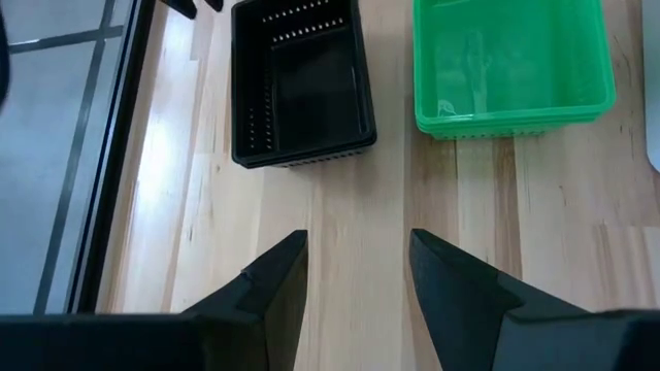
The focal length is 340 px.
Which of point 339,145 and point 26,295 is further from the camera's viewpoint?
point 26,295

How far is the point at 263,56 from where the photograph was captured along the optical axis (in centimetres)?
33.7

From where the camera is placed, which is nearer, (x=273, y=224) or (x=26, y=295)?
(x=273, y=224)

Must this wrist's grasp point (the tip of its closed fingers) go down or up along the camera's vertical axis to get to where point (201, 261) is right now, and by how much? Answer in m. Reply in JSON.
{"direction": "down", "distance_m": 0.051}

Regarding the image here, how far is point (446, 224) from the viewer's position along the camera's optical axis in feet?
0.876

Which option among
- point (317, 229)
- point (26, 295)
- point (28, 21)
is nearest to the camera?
point (317, 229)

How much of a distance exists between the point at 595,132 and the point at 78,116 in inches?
81.92

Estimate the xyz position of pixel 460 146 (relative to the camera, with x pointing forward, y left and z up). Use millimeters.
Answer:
(277, -106, 35)

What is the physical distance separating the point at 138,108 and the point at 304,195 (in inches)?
9.30

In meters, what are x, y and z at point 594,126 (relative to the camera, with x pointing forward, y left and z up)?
(0.252, -0.200, 0.048)

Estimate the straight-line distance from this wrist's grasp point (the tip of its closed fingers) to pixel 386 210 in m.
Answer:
0.176

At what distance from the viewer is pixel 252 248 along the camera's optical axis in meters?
0.308

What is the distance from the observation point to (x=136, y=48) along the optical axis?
0.397m

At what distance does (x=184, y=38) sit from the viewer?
0.388m

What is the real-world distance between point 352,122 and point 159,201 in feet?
0.712

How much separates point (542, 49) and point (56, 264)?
6.526ft

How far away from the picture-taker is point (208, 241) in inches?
12.68

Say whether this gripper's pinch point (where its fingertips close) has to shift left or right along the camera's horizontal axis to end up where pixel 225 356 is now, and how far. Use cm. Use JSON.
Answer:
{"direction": "left", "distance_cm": 2.3}

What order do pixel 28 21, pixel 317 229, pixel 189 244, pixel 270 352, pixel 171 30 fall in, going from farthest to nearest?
pixel 28 21, pixel 171 30, pixel 189 244, pixel 317 229, pixel 270 352

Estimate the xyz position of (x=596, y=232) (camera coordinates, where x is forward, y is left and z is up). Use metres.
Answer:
(0.237, -0.190, -0.031)

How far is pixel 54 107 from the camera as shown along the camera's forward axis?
1.737 metres

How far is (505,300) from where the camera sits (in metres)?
0.063

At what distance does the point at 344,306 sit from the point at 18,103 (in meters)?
2.394

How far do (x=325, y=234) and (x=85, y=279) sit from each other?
0.256m

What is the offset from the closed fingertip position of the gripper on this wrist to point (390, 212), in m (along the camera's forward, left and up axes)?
(0.171, -0.038, -0.001)

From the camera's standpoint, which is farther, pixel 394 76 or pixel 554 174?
pixel 394 76

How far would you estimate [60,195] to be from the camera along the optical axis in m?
1.609
